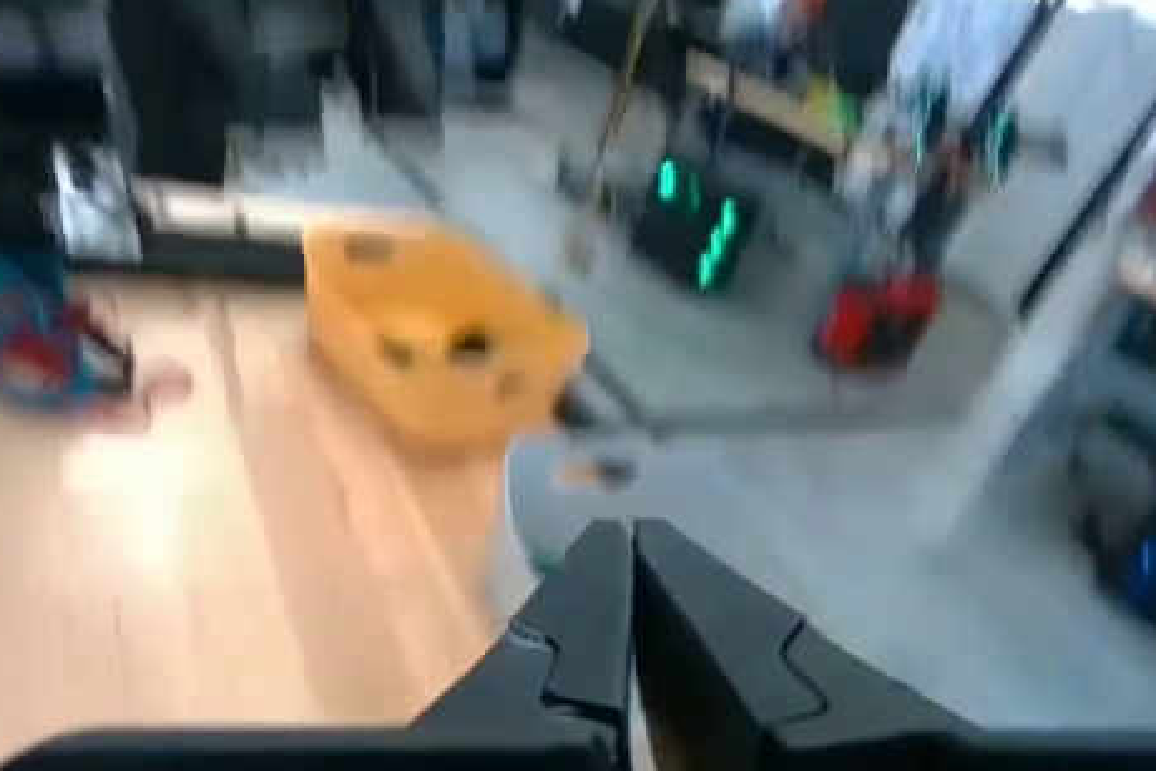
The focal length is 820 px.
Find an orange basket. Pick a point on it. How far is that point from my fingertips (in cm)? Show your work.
Where the fingertips would meet: pixel (622, 561), depth ≈ 10.9 cm
Orange basket: pixel (436, 332), depth ≈ 68.7 cm
Ahead = object depth - fingertip depth = 68.7 - 10.9 = 57.8 cm
Right of the fingertips ≈ -10.0 cm
Down from the fingertips ≈ -9.3 cm
Total distance = √(ahead² + right² + down²) = √(57.8² + (-10.0)² + (-9.3)²) = 59.4 cm
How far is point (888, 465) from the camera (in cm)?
274.1
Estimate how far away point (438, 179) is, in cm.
378.0
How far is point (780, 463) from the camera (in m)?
2.525
